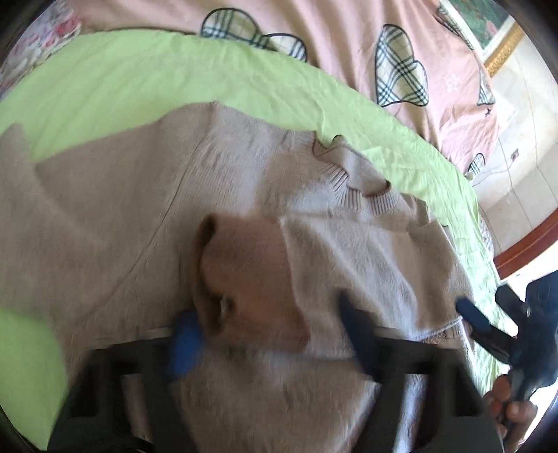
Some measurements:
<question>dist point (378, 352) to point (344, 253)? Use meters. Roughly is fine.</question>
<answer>0.12</answer>
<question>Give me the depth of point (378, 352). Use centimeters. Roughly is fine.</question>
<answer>7</answer>
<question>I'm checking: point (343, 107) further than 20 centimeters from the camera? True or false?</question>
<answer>True</answer>
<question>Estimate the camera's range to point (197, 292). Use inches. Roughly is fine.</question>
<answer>4</answer>
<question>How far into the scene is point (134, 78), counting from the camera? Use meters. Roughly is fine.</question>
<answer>0.15</answer>
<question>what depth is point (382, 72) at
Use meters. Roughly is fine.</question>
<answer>0.30</answer>
